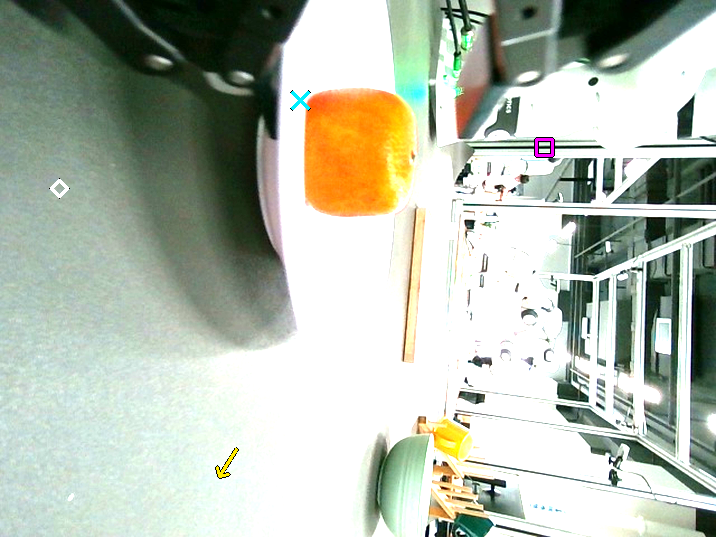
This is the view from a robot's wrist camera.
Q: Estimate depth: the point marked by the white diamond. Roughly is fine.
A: About 105 mm
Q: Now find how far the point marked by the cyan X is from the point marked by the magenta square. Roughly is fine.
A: About 1389 mm
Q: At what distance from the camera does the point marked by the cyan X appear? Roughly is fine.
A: About 136 mm
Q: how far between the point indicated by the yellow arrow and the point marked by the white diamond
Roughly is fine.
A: About 135 mm
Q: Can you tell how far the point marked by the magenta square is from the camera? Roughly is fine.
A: About 1342 mm
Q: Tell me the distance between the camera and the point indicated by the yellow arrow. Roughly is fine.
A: About 184 mm
